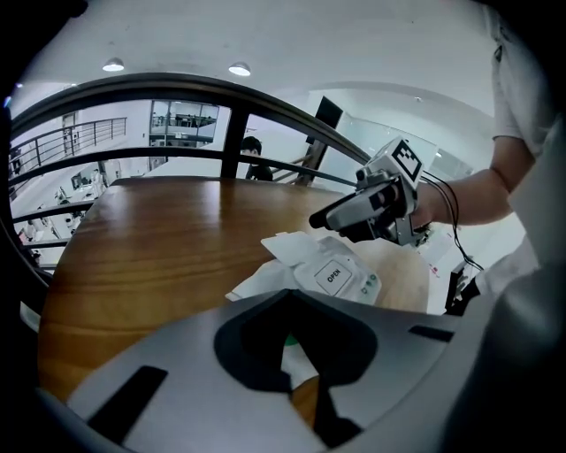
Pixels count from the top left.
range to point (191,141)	4.70m.
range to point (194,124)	4.24m.
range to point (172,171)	1.26m.
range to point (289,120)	0.42m.
